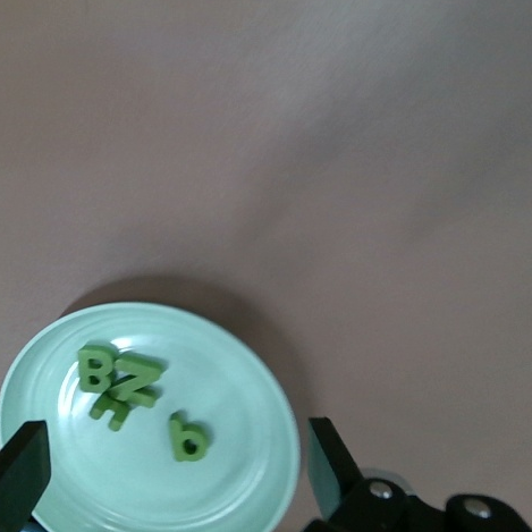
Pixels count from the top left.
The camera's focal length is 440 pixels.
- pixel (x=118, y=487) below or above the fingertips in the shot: Below
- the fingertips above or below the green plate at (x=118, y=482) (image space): Above
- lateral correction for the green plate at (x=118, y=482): Left
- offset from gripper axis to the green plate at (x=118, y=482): Left 52 mm / down 114 mm
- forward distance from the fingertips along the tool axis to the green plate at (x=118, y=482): 138 mm
